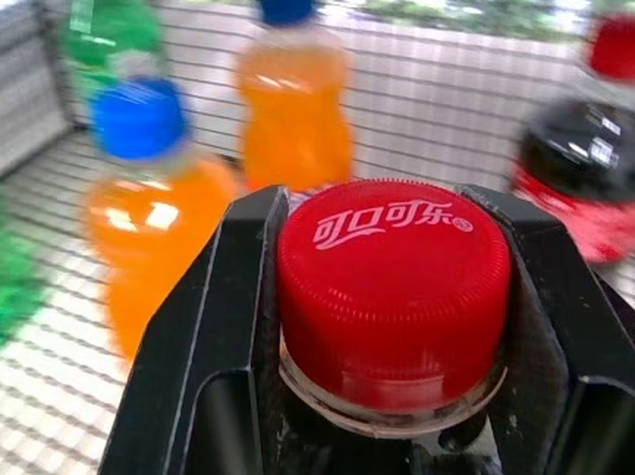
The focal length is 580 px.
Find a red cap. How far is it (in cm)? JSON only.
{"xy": [393, 270], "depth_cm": 7.1}
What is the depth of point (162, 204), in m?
0.20
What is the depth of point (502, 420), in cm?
7.4
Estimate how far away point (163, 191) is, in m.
0.20
